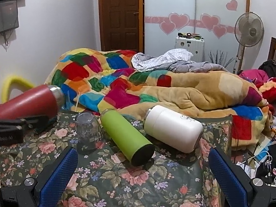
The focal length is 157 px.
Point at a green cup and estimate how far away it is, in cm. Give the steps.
Location: (126, 135)
Endpoints: (116, 145), (136, 128)
Apparent size = sqrt((136 - 116)^2 + (145 - 128)^2) = 26 px
Real size ≈ 6.2 cm
Distance from the camera = focal length * real size / apparent size = 157 * 6.2 / 26 = 37.4 cm
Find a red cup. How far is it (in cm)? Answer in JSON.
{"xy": [25, 102], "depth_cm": 17.5}
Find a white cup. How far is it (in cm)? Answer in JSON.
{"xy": [173, 128], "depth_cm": 34.9}
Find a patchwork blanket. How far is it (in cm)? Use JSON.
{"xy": [146, 90], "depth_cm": 80.9}
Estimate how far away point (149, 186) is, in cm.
30.3
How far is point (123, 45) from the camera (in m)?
2.83
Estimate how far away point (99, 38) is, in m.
2.82
